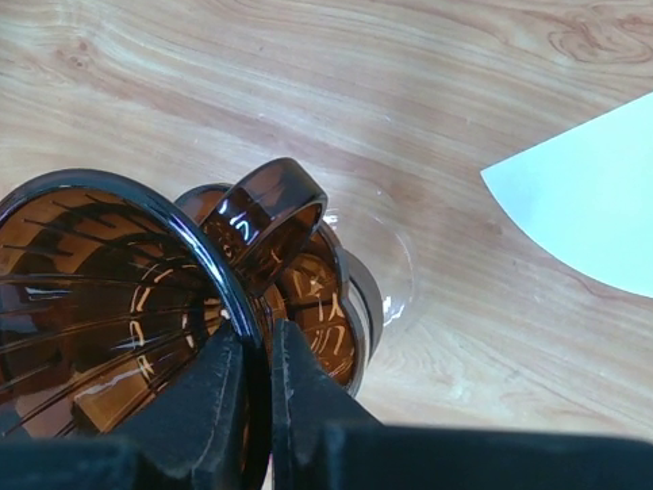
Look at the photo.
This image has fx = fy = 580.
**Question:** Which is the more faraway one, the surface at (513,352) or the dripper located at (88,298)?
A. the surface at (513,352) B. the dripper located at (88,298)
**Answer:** A. the surface at (513,352)

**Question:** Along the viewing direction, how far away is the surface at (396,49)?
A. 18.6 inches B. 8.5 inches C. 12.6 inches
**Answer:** C. 12.6 inches

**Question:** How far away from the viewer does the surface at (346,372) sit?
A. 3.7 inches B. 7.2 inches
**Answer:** B. 7.2 inches

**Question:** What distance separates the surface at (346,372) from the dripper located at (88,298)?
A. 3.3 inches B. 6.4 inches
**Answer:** A. 3.3 inches

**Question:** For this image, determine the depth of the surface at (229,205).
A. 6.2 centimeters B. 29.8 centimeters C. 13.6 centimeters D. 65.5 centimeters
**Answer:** C. 13.6 centimeters

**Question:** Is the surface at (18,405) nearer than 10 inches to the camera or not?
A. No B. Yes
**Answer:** B. Yes

